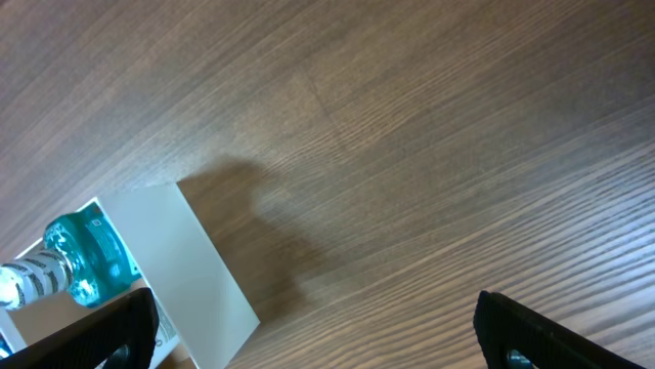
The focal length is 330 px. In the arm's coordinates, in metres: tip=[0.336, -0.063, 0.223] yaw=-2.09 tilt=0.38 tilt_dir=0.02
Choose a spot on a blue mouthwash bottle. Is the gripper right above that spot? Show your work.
Blue mouthwash bottle: pixel (85, 265)
Going straight down, the gripper lands at: (374, 194)
Gap right in the image ≈ -0.205 m
Gap up in the image ≈ -0.044 m
Image right, in the arm's axes = (cos(yaw), sin(yaw)) = (cos(-2.09), sin(-2.09)) = (-0.496, -0.868)
Image up, in the arm's axes = (-sin(yaw), cos(yaw)) = (0.868, -0.496)
Move = gap right * image right + gap up * image up = -0.205 * (-0.496, -0.868) + (-0.044) * (0.868, -0.496) = (0.063, 0.200) m
Goal = tip + move = (0.336, -0.063) + (0.063, 0.200) = (0.399, 0.137) m
Distance to move = sqrt(0.063^2 + 0.200^2) = 0.210 m
Lined up (within 0.02 m)? 0.210 >= 0.02, so no
